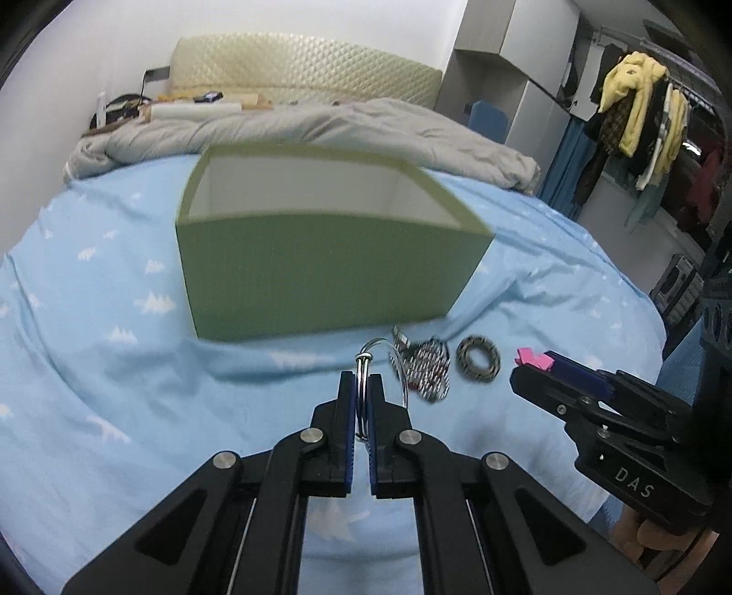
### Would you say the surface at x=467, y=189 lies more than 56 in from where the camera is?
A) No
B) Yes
A

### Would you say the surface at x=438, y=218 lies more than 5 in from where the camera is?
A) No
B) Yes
B

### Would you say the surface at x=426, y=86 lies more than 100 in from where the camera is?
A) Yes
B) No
B

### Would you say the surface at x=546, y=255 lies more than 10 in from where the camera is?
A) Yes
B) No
A

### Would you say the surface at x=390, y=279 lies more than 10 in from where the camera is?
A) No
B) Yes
A

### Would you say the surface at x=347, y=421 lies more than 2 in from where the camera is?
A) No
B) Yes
B

